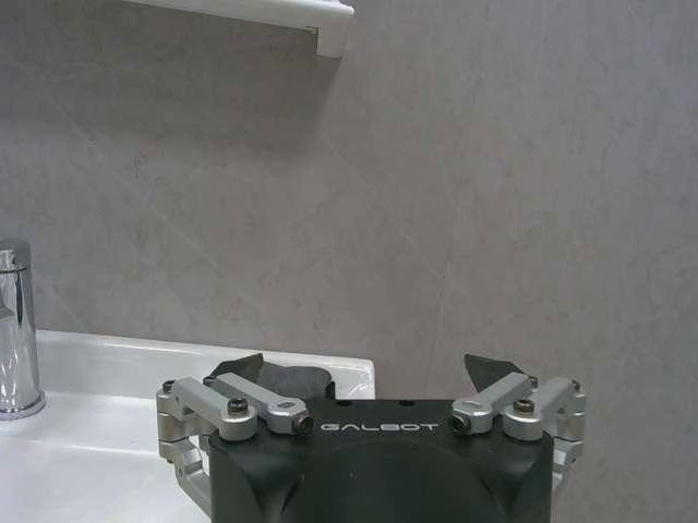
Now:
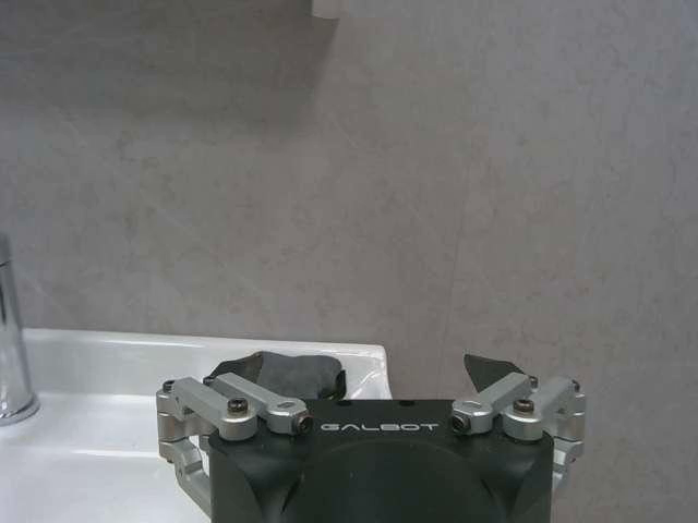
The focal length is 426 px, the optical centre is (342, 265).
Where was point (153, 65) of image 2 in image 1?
[170, 93]
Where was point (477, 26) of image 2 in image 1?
[468, 68]
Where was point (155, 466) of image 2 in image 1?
[155, 466]
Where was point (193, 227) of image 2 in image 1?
[199, 241]
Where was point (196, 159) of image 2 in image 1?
[205, 179]
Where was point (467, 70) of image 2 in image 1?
[458, 107]
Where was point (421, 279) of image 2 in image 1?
[410, 298]
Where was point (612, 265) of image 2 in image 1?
[591, 292]
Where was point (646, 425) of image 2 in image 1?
[623, 448]
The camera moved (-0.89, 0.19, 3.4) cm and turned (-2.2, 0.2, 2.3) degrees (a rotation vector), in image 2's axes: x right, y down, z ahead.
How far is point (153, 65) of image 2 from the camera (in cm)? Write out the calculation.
Same point in image 1: (170, 93)
Lens distortion: small
With the camera's turn undone = (170, 93) rotated by (2.2, -0.2, -2.3) degrees = (158, 81)
Shift in y = 81 − 65 = 16 px
Pixels from centre = 81 − 265 = -184 px
Depth = (focal length × move down − pixels from centre × move ahead) ÷ shift = (426 × 0.19 − (-184) × 3.4) ÷ 16 = (80.94 − (-625.6)) ÷ 16 = 706.54 ÷ 16 = 44.2 cm
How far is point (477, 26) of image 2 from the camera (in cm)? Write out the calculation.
Same point in image 1: (468, 68)
Lens distortion: small
With the camera's turn undone = (468, 68) rotated by (2.2, -0.2, -2.3) degrees = (460, 43)
Shift in x = 460 − 477 = -17 px
Pixels from centre = 460 − 342 = 118 px
Depth = (focal length × move right − pixels from centre × move ahead) ÷ shift = (426 × (-0.89) − 118 × 3.4) ÷ (-17) = (-379.14 − 401.2) ÷ (-17) = -780.34 ÷ (-17) = 45.9 cm
